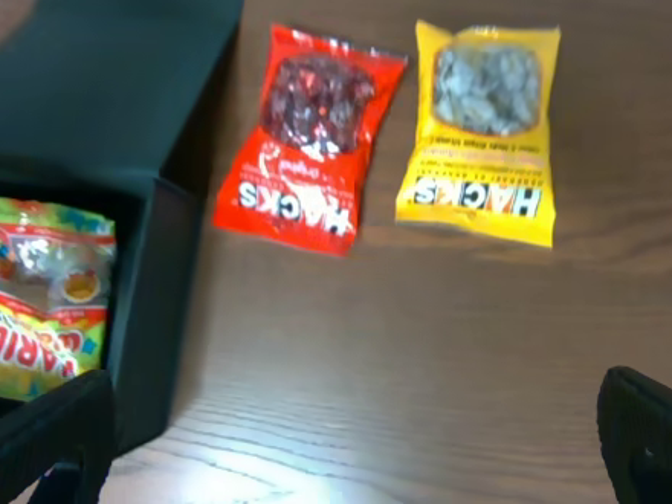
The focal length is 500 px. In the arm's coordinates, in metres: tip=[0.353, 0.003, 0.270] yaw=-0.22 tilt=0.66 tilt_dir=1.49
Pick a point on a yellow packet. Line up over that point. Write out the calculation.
Yellow packet: at (478, 176)
Where the gripper would land: (391, 356)
Error right in the picture ≈ 0.065 m
Error up in the picture ≈ 0.127 m
Picture right, in the arm's axes = (cos(yaw), sin(yaw)) = (cos(-0.22), sin(-0.22)) = (0.976, -0.218)
Picture up, in the arm's axes = (-sin(yaw), cos(yaw)) = (0.218, 0.976)
Move = error right × picture right + error up × picture up = 0.065 × (0.976, -0.218) + 0.127 × (0.218, 0.976) = (0.091, 0.110) m
New position = tip + move = (0.353, 0.003) + (0.091, 0.110) = (0.444, 0.113) m
Distance to move = √(0.091² + 0.110²) = 0.143 m
Lined up before the move (within 0.02 m)? 0.143 ≥ 0.02, so no
